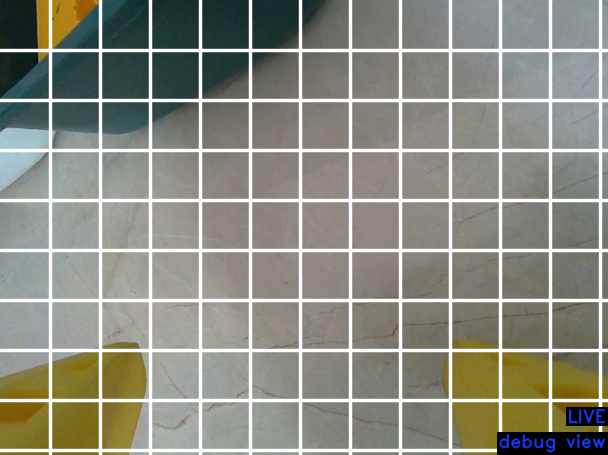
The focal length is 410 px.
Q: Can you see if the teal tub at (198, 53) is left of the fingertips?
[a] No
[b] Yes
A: [b]
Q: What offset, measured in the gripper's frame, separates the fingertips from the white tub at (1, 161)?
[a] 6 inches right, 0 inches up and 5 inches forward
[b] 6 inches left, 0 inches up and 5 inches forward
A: [b]
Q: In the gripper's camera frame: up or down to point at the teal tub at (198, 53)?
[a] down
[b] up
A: [b]
